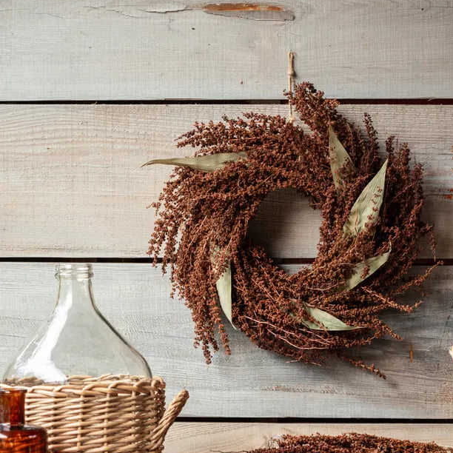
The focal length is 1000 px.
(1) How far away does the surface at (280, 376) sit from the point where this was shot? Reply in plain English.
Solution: The distance between the lens and the surface at (280, 376) is 1374 millimeters.
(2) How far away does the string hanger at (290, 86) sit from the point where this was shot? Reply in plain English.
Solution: The distance between the lens and the string hanger at (290, 86) is 1385 millimeters.
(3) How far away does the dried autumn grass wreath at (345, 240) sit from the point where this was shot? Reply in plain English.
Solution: The distance between the lens and the dried autumn grass wreath at (345, 240) is 1304 millimeters.
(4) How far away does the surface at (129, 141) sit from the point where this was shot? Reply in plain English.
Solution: The distance between the lens and the surface at (129, 141) is 1391 millimeters.
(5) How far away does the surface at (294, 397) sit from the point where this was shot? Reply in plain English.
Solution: The distance between the lens and the surface at (294, 397) is 1372 millimeters.
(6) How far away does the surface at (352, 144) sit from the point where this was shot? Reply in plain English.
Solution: The distance between the lens and the surface at (352, 144) is 1332 millimeters.
